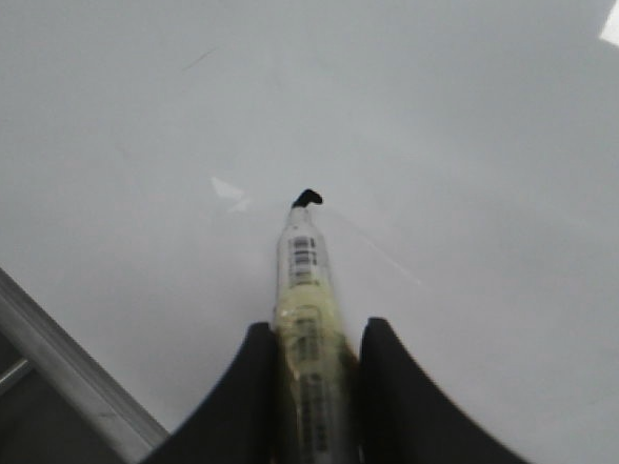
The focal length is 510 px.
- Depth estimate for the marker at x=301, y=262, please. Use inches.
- 5.5 inches.
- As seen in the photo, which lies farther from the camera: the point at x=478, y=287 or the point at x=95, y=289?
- The point at x=95, y=289.
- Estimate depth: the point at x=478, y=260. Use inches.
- 6.1 inches.
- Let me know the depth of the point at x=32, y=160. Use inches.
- 8.6 inches.
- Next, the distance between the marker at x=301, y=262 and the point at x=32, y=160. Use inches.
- 5.7 inches.
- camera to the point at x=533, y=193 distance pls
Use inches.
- 6.0 inches.
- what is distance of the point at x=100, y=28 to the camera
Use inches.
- 8.1 inches.
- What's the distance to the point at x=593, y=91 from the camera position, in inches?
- 5.9 inches.
